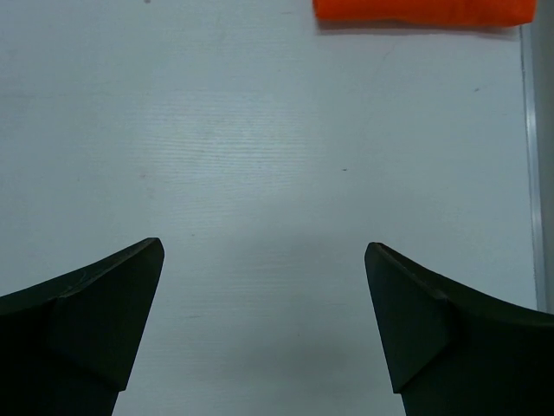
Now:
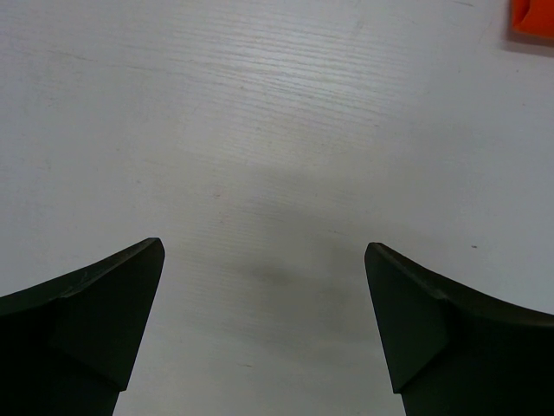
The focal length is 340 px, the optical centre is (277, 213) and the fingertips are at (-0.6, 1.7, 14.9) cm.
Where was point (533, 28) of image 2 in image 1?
[328, 14]
